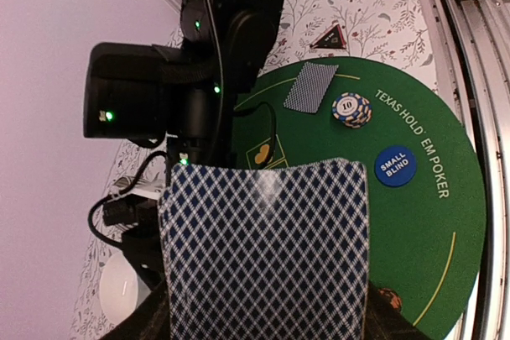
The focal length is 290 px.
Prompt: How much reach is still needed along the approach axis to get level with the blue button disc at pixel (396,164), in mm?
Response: About 190 mm.

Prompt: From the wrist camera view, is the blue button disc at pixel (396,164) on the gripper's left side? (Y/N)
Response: N.

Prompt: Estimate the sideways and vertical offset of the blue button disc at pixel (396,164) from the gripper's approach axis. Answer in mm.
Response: Right by 143 mm, down by 69 mm.

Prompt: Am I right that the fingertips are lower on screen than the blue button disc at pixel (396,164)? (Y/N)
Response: Y.

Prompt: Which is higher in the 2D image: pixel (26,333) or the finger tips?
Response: The finger tips.

